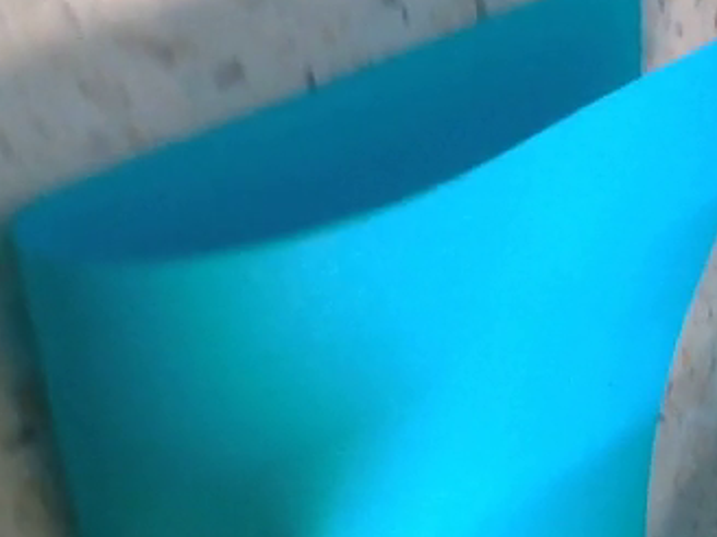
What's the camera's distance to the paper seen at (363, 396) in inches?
3.5 in
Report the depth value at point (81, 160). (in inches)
2.5 in
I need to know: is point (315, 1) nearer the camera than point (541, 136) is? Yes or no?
Yes
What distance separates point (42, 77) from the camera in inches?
2.4 in
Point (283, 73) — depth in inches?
3.0 in
